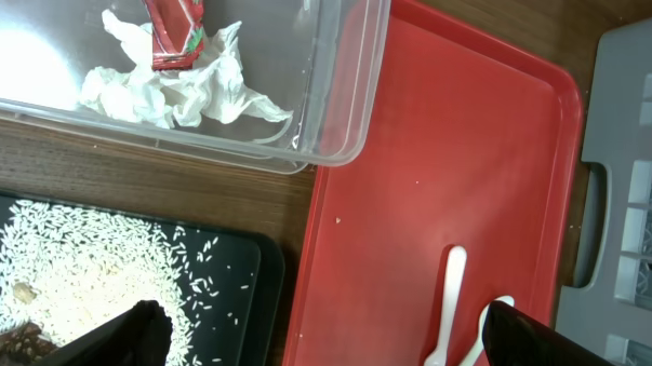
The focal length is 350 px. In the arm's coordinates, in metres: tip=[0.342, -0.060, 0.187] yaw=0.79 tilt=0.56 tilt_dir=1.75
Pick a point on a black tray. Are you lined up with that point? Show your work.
Black tray: at (234, 344)
Going straight down, the gripper lands at: (241, 236)
Gap right in the image: about -0.006 m
Gap up in the image: about -0.088 m
Image right, in the arm's axes = (cos(yaw), sin(yaw)) = (cos(0.79), sin(0.79)) = (0.704, 0.710)
Image up, in the arm's axes = (-sin(yaw), cos(yaw)) = (-0.710, 0.704)
Move = gap right * image right + gap up * image up = -0.006 * (0.704, 0.710) + (-0.088) * (-0.710, 0.704) = (0.058, -0.066) m
Target = tip + move = (0.342, -0.060) + (0.058, -0.066) = (0.400, -0.126) m
Distance to move = sqrt(0.058^2 + (-0.066)^2) = 0.088 m
Lined up (within 0.02 m)? 0.088 >= 0.02, so no
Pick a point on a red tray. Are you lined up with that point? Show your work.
Red tray: at (457, 179)
Going straight down, the gripper lands at: (241, 236)
Gap right in the image: about 0.212 m
Gap up in the image: about 0.050 m
Image right, in the arm's axes = (cos(yaw), sin(yaw)) = (cos(0.79), sin(0.79)) = (0.704, 0.710)
Image up, in the arm's axes = (-sin(yaw), cos(yaw)) = (-0.710, 0.704)
Move = gap right * image right + gap up * image up = 0.212 * (0.704, 0.710) + 0.050 * (-0.710, 0.704) = (0.114, 0.186) m
Target = tip + move = (0.342, -0.060) + (0.114, 0.186) = (0.456, 0.126) m
Distance to move = sqrt(0.114^2 + 0.186^2) = 0.218 m
Lined up (within 0.02 m)? 0.218 >= 0.02, so no
